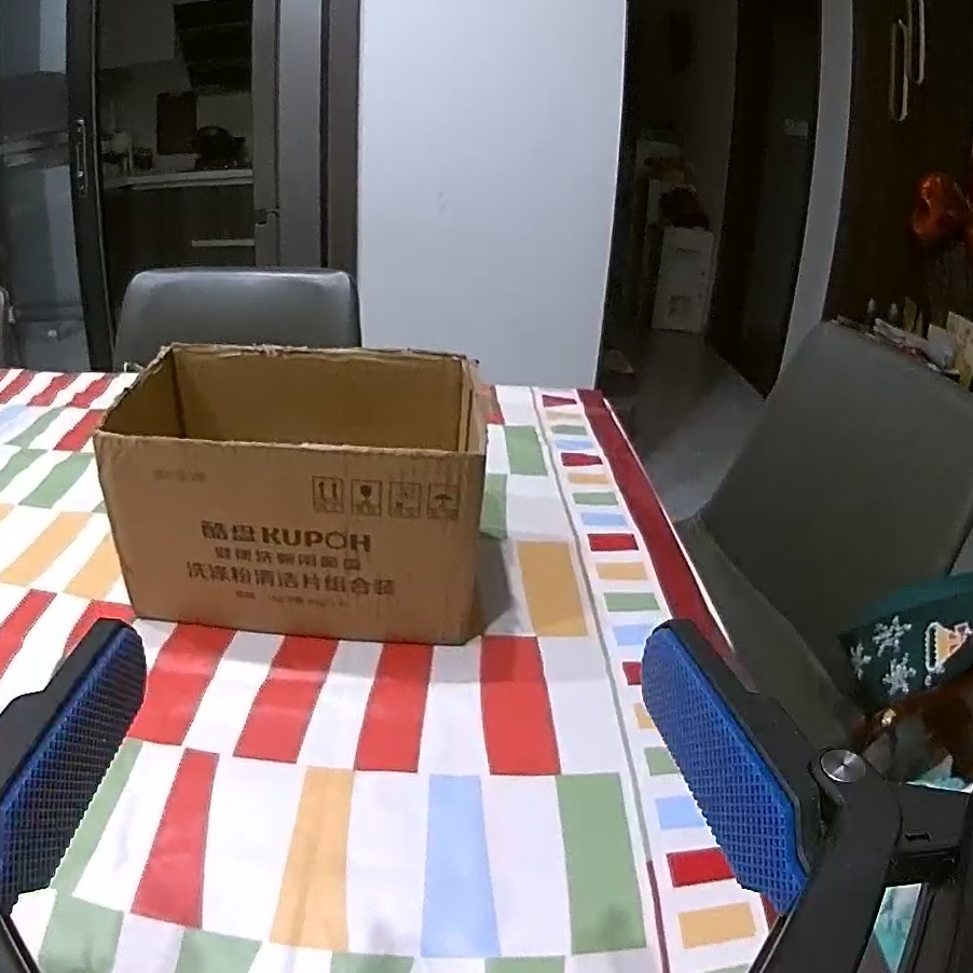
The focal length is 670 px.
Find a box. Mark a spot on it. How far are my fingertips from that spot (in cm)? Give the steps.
Where the fingertips would meet: at (399, 616), depth ≈ 12.9 cm
Box: at (278, 490), depth ≈ 36.7 cm
Ahead = object depth − fingertip depth = 36.7 − 12.9 = 23.8 cm
Right of the fingertips ≈ -6.5 cm
Down from the fingertips ≈ -0.5 cm
Straight-line distance = √(ahead² + right² + down²) = √(23.8² + (-6.5)² + (-0.5)²) = 24.7 cm
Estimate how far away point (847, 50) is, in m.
1.731
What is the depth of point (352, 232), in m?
1.488
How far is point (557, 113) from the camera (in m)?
1.321
